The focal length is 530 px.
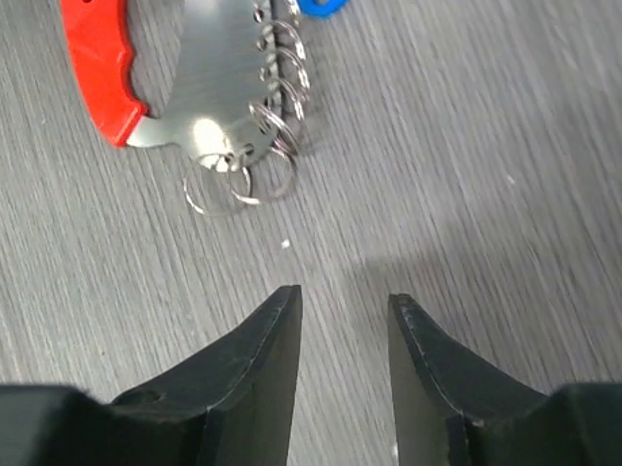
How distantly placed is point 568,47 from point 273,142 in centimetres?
9.8

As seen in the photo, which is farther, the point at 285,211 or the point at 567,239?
the point at 285,211

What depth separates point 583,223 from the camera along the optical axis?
149 millimetres

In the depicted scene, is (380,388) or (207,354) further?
(380,388)

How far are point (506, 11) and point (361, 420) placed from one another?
13.9 centimetres

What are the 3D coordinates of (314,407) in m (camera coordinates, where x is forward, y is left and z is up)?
(0.186, -0.001, -0.061)

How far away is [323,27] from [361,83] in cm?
2.4

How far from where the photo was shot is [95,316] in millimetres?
222

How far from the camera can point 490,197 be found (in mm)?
159

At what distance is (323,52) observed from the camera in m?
0.179

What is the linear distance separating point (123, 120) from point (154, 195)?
30 mm

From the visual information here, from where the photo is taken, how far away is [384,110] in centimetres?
17.1

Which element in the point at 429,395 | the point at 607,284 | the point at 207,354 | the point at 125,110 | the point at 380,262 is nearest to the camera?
the point at 429,395

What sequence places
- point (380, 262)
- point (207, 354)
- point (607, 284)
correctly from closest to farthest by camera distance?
point (207, 354), point (607, 284), point (380, 262)

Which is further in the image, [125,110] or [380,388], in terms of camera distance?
[125,110]

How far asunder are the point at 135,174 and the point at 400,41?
0.368ft

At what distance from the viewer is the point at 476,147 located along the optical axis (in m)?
0.160

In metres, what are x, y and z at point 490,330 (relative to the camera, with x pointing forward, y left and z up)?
(0.161, -0.056, -0.030)

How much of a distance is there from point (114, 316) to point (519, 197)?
161 millimetres

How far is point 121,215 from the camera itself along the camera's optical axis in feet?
0.704

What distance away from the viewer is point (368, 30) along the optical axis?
172 millimetres

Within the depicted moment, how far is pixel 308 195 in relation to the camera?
0.600 ft

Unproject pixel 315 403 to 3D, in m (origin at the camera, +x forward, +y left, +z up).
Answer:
(0.185, -0.002, -0.060)
